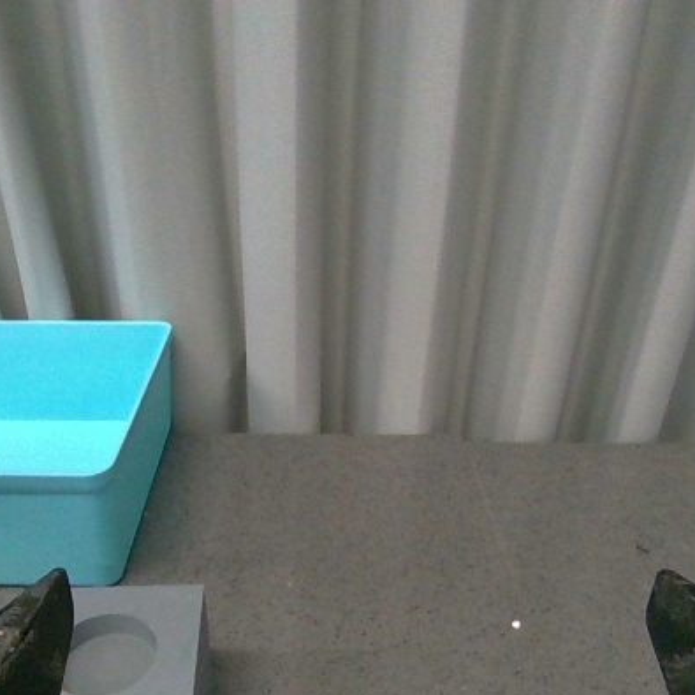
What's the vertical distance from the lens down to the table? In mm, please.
Approximately 335mm.

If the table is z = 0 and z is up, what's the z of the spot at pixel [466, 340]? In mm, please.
Approximately 77mm.

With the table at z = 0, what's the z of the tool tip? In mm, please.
Approximately 264mm.

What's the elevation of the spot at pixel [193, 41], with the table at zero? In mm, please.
Approximately 319mm.

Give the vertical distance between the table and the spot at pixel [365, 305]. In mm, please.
Approximately 110mm.

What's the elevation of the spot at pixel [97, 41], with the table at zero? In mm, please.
Approximately 319mm.

